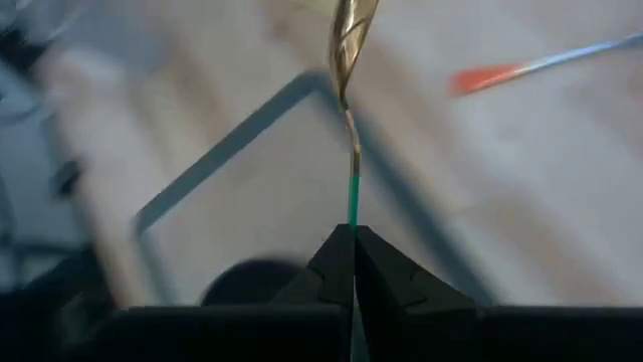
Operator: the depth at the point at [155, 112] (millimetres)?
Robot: 391 mm.
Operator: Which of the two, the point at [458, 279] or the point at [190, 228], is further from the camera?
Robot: The point at [190, 228].
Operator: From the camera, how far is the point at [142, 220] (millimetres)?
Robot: 371 mm.
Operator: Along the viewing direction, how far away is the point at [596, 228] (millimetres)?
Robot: 225 mm.
